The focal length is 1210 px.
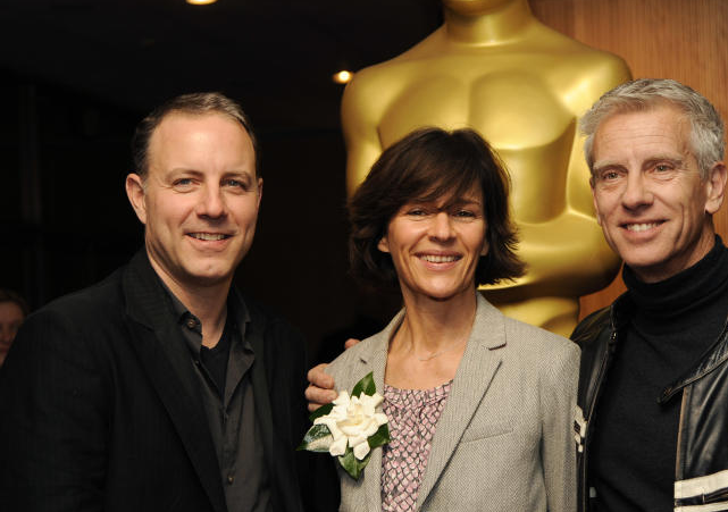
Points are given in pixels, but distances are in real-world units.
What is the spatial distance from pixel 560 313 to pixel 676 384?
4.22ft

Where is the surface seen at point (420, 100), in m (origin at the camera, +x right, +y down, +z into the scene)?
(0.17, -0.46, 3.53)

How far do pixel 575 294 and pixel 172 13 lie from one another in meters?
5.20

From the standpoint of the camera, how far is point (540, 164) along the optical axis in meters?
3.36

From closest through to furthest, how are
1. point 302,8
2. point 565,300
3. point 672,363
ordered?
point 672,363 < point 565,300 < point 302,8

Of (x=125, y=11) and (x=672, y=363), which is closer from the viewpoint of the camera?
(x=672, y=363)

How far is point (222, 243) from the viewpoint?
2405mm

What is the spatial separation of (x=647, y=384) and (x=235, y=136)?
950 millimetres

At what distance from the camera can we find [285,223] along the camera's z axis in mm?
13183

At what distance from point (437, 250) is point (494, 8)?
133cm

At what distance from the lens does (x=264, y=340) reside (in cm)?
258

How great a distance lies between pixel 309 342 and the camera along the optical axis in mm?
12894

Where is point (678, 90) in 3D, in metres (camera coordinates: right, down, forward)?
(0.59, -0.31, 2.23)

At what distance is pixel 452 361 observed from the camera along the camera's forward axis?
2.51 meters

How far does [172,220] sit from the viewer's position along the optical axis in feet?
7.88

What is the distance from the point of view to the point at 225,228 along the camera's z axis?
2406mm

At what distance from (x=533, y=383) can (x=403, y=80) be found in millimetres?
1483

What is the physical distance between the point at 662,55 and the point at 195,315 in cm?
229

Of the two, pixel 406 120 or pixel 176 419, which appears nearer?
pixel 176 419

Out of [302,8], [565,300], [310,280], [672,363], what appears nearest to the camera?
[672,363]

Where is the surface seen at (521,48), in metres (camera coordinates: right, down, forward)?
(0.47, -0.62, 3.58)

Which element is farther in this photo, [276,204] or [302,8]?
[276,204]

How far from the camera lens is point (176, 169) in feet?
7.93
